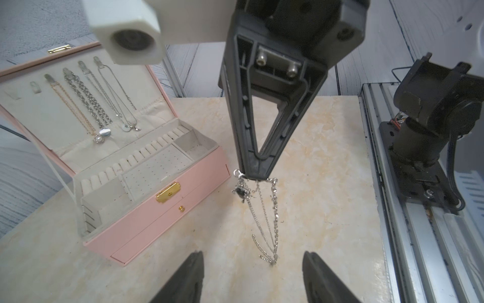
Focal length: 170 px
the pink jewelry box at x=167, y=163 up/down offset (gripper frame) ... down 0.05 m
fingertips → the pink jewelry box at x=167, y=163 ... 0.25 m
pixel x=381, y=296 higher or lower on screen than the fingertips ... lower
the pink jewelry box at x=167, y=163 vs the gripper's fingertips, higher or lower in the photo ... higher
